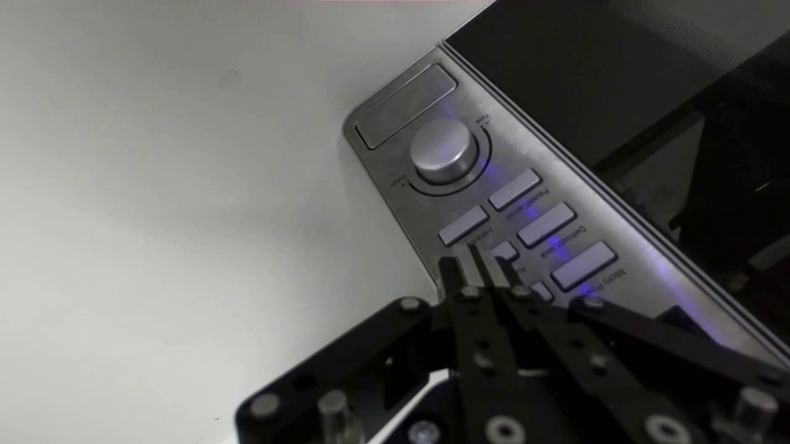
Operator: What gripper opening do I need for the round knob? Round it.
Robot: 3 centimetres
